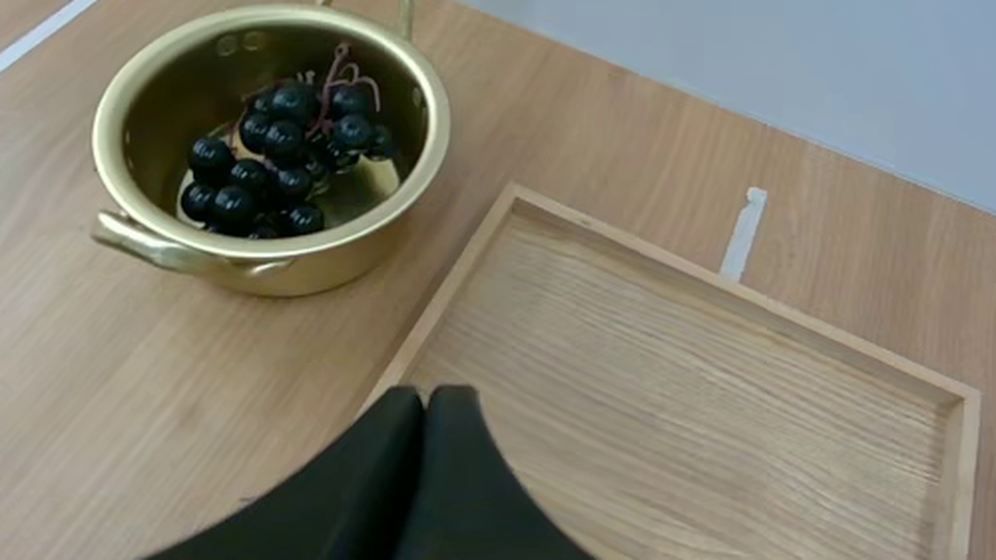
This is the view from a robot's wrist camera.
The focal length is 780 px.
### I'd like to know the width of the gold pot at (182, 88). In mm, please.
~170mm

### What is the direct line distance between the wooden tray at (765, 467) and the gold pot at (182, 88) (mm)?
~345mm

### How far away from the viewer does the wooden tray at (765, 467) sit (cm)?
~35.6cm

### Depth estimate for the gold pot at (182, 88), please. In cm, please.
~40.0cm

